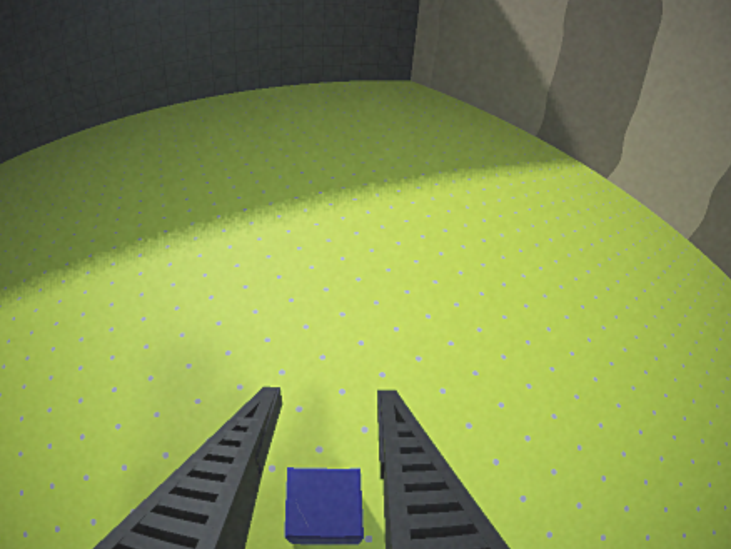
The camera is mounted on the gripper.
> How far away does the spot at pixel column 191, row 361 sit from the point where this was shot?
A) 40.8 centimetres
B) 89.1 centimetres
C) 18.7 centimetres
C
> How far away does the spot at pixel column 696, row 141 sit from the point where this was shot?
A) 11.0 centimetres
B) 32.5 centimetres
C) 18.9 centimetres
B
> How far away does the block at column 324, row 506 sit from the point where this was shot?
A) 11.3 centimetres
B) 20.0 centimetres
A
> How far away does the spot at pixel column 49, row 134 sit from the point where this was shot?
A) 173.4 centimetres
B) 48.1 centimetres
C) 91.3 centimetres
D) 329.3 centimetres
B
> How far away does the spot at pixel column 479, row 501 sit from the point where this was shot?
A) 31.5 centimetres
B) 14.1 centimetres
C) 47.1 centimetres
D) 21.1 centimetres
B
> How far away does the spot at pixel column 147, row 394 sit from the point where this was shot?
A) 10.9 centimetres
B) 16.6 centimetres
B
